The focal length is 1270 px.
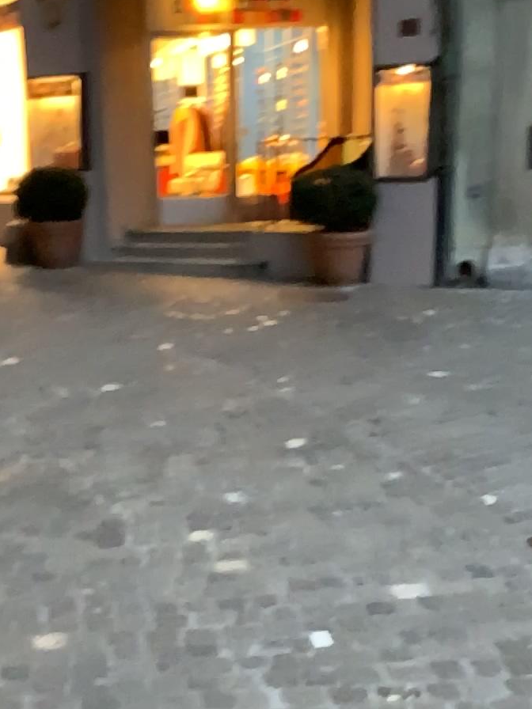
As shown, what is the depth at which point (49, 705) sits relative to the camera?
9.48 ft

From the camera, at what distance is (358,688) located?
10.0ft

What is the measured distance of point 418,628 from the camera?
3.44 meters

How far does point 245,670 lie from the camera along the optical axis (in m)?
3.14
